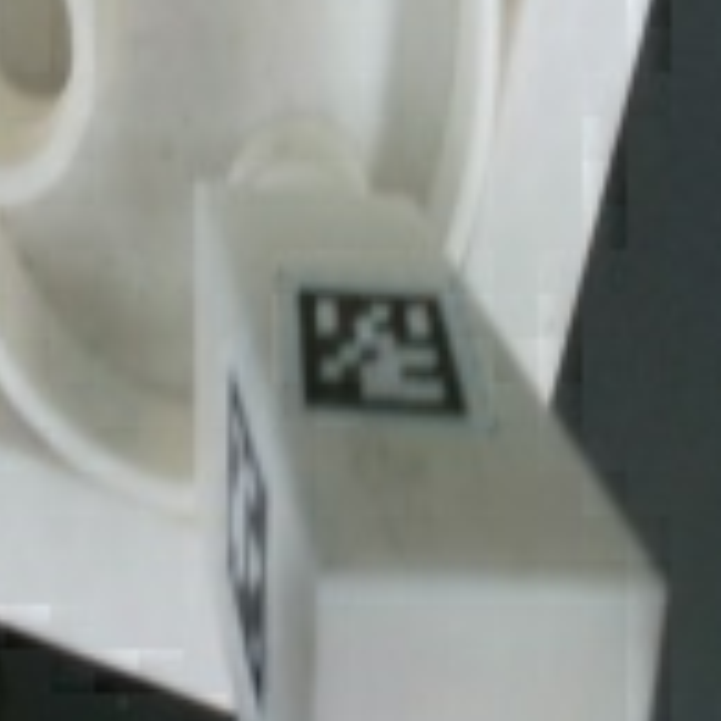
Pixel (673, 91) appears at a camera distance of 18.4 cm.
The seat at (169, 8) appears at a camera distance of 16.0 cm.
Pixel (546, 158) appears at a camera distance of 15.2 cm.
Pixel (80, 485) appears at a camera distance of 15.7 cm.
Pixel (418, 601) appears at a camera distance of 8.6 cm.
Pixel (285, 174) appears at a camera distance of 14.8 cm.
